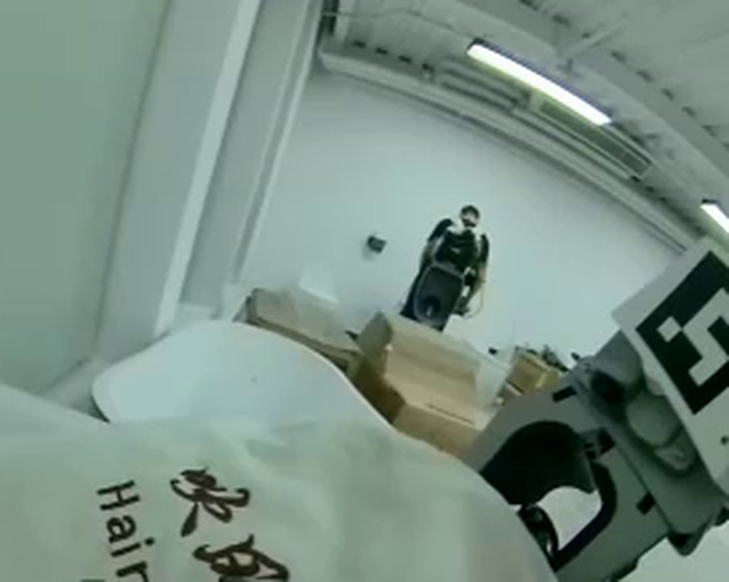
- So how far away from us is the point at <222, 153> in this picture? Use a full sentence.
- The point at <222, 153> lies at roughly 1.89 metres from the camera.
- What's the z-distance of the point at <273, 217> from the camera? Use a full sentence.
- The point at <273, 217> appears at a camera distance of 4.14 metres.
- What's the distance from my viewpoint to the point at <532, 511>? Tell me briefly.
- The scene depth at the point at <532, 511> is 0.24 metres.
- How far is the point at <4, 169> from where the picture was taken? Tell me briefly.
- The depth of the point at <4, 169> is 0.43 metres.
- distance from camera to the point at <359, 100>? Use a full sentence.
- The photo places the point at <359, 100> at a depth of 4.16 metres.
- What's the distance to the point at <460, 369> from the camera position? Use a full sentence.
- From the look of it, the point at <460, 369> is 2.22 metres from the camera.
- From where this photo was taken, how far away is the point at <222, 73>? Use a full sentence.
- The camera sees the point at <222, 73> at a depth of 0.96 metres.
